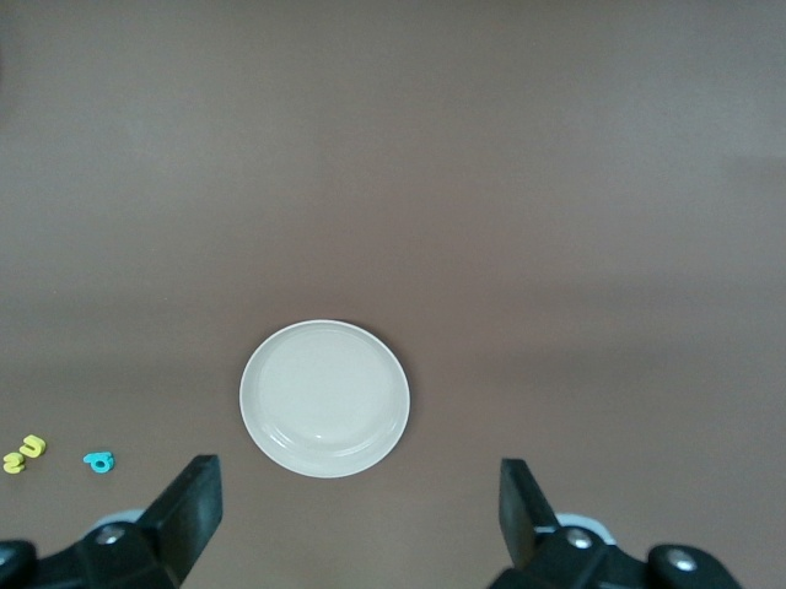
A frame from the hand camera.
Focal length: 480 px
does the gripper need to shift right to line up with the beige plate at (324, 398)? No.
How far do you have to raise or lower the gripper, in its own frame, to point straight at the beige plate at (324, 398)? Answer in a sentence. It's 110mm down in the gripper's frame.
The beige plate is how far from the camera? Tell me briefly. Depth: 575mm.
